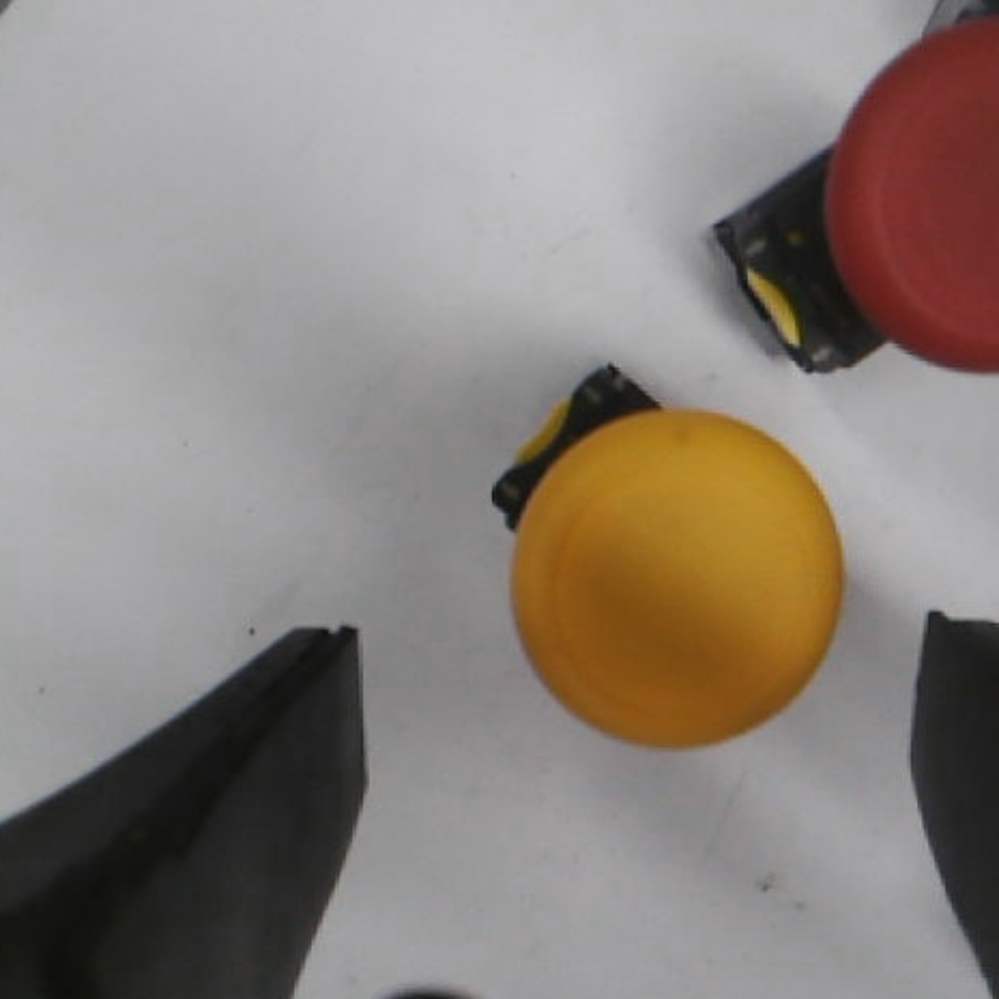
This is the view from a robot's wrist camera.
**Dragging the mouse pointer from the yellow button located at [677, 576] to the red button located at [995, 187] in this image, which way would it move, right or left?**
right

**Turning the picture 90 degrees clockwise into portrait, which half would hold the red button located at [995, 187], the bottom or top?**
bottom

